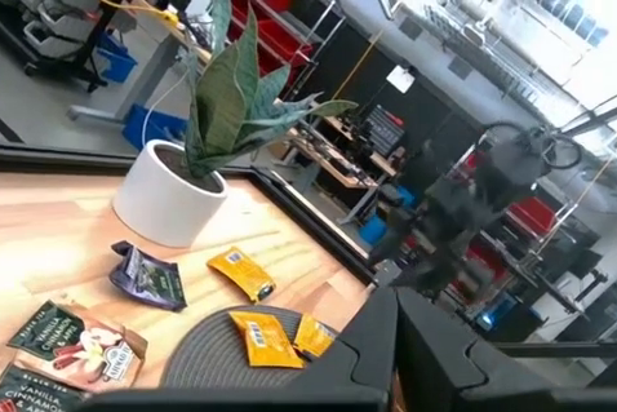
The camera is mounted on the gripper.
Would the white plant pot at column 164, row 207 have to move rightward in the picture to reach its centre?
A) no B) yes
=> B)
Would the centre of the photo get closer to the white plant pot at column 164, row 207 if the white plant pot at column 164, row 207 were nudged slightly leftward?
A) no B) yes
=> A)
